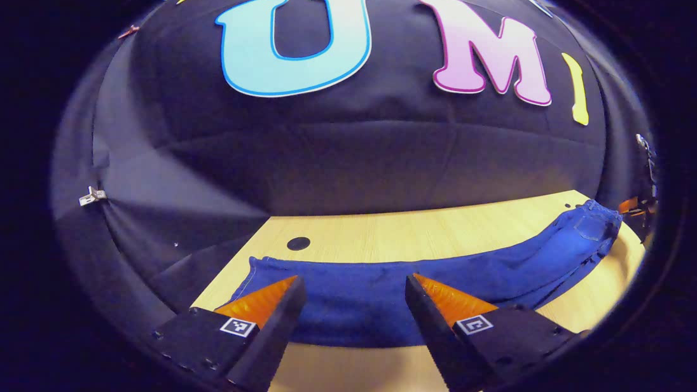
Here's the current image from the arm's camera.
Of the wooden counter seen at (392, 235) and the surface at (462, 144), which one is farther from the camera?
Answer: That's the wooden counter seen at (392, 235).
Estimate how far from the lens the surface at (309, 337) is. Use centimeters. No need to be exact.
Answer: Roughly 22 centimeters from the viewpoint.
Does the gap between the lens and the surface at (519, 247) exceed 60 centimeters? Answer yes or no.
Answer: No.
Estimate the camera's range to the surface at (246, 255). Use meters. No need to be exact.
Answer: I'd say 0.42 meters.
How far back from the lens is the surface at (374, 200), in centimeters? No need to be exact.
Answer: Somewhere near 51 centimeters.
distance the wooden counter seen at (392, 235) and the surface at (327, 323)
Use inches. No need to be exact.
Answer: Roughly 11 inches.
